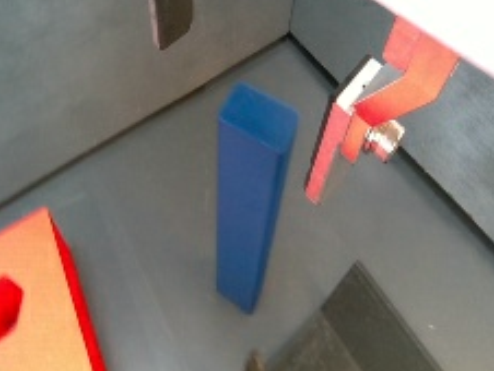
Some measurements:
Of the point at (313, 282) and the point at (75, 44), the point at (313, 282) is lower.
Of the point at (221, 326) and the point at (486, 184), the point at (221, 326) is lower.
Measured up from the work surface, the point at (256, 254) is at 7.6 cm.
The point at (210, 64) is 1.6 cm above the work surface.
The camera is 26.2 cm above the work surface.
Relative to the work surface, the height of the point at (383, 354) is 2.2 cm.
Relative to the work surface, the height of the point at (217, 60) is 1.6 cm.
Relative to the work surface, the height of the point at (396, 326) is 3.5 cm.
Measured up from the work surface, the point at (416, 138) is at 2.0 cm.
